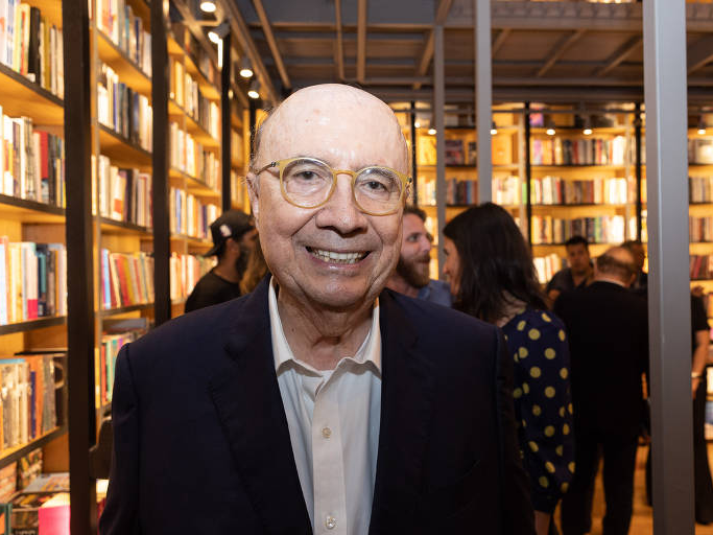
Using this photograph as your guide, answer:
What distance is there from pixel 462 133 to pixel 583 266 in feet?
8.86

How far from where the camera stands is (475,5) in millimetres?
3406

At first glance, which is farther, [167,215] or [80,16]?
[167,215]

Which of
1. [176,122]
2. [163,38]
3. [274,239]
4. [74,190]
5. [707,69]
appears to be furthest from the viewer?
[707,69]

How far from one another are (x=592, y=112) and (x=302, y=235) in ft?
24.0

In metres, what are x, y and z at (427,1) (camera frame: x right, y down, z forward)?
(0.58, -2.17, 5.04)

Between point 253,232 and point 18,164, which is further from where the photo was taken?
point 253,232

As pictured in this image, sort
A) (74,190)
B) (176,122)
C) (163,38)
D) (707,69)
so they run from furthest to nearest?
(707,69), (176,122), (163,38), (74,190)

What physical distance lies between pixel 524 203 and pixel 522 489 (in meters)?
6.63

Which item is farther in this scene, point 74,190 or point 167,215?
point 167,215

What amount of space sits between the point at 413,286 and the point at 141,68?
2060 millimetres

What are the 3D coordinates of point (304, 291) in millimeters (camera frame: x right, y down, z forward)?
(-81, 37, 961)

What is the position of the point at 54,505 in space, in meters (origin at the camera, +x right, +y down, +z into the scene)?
(-1.11, 0.87, 2.26)

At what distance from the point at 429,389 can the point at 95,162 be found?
2.33 meters

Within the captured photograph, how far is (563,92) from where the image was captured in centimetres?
735

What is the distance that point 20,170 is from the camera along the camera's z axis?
2263 mm

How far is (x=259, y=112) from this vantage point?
7.21 meters

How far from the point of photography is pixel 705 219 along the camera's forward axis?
727cm

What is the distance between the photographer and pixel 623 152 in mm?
7438

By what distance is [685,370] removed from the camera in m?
1.46

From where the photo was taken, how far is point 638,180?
7337 mm

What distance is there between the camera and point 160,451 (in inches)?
37.5

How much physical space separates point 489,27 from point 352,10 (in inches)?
86.6
